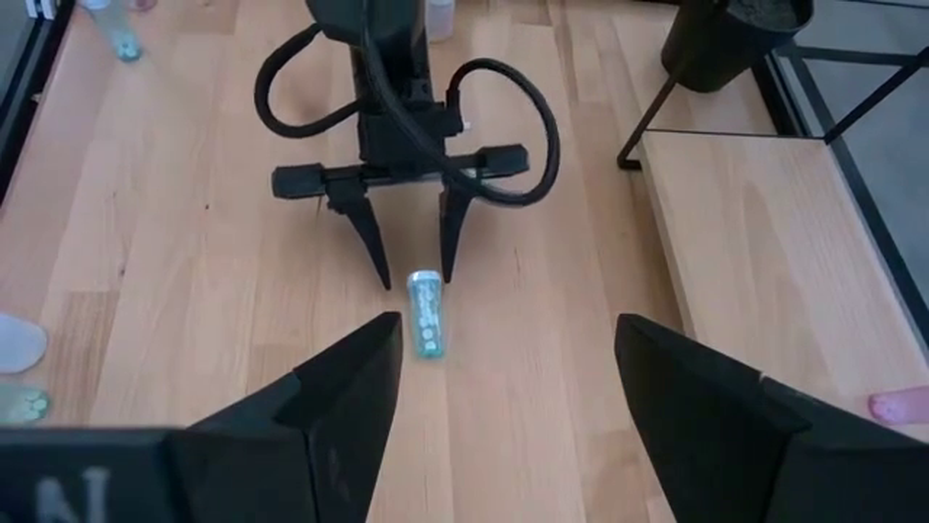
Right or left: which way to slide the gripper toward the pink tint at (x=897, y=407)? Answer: right
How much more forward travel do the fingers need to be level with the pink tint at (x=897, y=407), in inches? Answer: 7.3
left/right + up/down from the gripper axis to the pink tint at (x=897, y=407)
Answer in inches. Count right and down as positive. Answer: 12.1, 6.5
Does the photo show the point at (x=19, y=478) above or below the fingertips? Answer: below
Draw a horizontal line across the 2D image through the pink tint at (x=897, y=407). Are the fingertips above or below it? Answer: above
